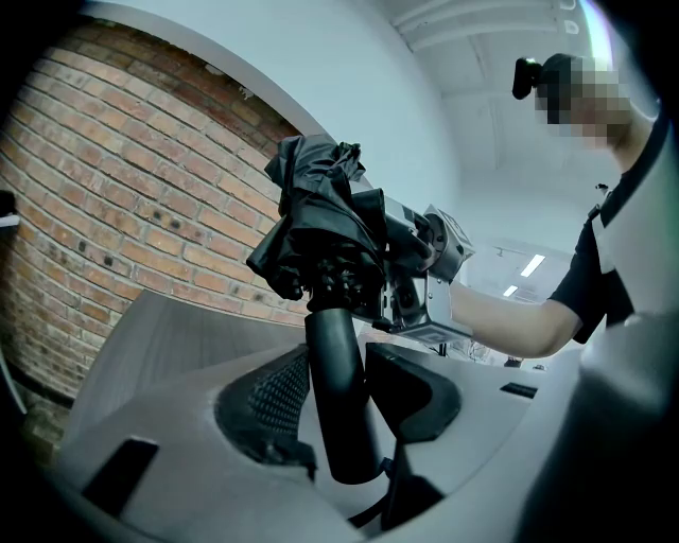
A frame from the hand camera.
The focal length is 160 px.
Depth reading at pixel x=392, y=195 in metres? Leave out the unit.
Answer: 0.733
How far from the camera would you say the black folded umbrella at x=321, y=216 is in metres? Leave out the unit.
Answer: 0.096
Determine whether pixel x=428, y=195 is positioned farther from the camera than pixel x=237, y=223. Reply YES or NO.
Answer: YES.
How far is pixel x=364, y=139 away from pixel x=392, y=195 in metres? Leave out the unit.
Answer: 0.299
camera to pixel x=364, y=139 distance pls
(Unit: metres) Leave out the unit.
Answer: 0.536
how far is it the black folded umbrella at x=321, y=216 to pixel x=237, y=223
(Unit: metres) Leave out the unit.
Answer: 0.496
Could you estimate how far pixel x=437, y=215 is from the camera in metres? Leave out the unit.
Answer: 0.150
How far off is pixel x=194, y=228 from whoever took this picture in metres? Leave out the unit.
Answer: 0.372
